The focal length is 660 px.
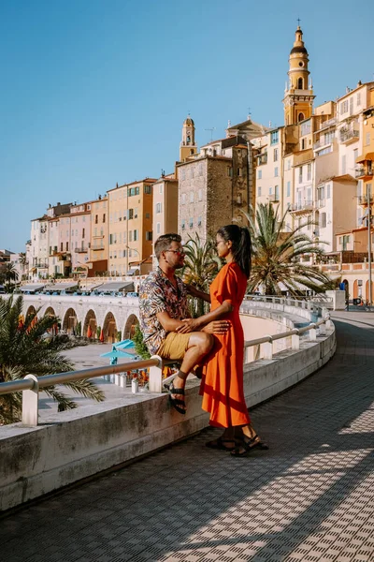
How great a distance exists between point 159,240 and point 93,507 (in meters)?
2.48

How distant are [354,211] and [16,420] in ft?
175

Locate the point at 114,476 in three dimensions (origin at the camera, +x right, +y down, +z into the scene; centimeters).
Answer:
(-54, 145, 491)

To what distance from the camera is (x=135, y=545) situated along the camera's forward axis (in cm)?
360

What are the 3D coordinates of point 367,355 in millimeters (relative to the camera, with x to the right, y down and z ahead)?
(4248, 1745, 15477)

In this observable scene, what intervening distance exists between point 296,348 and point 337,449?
5.28 metres

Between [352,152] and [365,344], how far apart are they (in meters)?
47.8

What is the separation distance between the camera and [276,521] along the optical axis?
4004 mm

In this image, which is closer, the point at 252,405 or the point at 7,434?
the point at 7,434

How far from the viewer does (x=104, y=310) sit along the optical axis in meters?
64.6

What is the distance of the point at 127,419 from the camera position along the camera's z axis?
5.20m

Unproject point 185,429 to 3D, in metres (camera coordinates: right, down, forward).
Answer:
(-0.01, 1.38, 6.12)

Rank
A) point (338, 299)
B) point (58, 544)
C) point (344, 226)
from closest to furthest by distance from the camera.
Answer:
point (58, 544)
point (338, 299)
point (344, 226)

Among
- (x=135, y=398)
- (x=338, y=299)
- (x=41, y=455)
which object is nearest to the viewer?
(x=41, y=455)

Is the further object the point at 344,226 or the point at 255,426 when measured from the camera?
the point at 344,226

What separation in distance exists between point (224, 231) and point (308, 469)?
2.07m

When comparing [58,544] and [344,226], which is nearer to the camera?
[58,544]

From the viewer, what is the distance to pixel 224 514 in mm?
4109

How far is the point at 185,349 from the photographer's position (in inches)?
220

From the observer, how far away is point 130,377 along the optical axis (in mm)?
37719

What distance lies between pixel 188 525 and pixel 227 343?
72.5 inches

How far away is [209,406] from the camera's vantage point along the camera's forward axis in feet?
18.2

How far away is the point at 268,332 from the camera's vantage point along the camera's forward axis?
27.5 m
